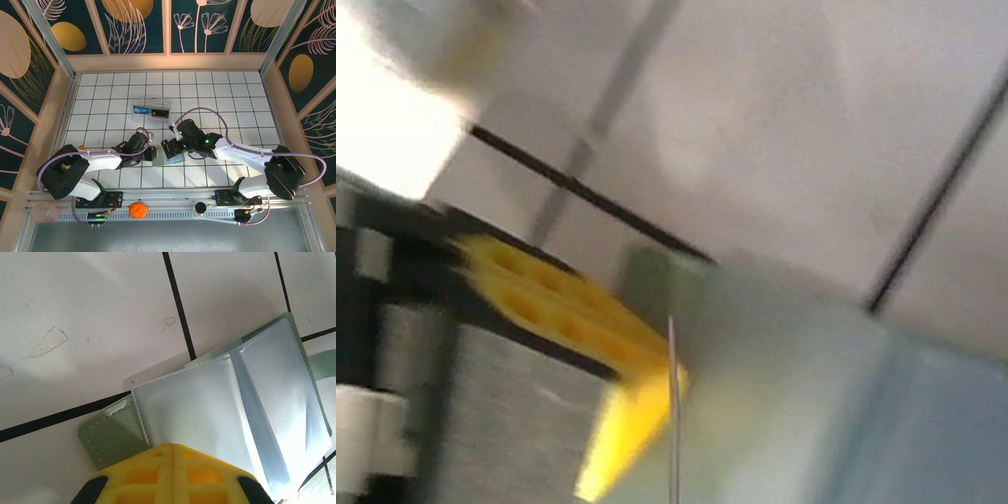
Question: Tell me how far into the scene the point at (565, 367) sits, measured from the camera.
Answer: 15.0cm

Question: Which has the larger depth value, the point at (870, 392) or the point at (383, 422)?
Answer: The point at (870, 392)

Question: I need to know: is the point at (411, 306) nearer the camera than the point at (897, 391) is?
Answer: Yes

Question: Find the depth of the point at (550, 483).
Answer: 16.1cm

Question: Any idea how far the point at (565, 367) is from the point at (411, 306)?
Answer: 3.1cm

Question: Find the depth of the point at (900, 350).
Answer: 17.6cm

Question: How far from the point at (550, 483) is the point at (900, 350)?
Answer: 8.4cm

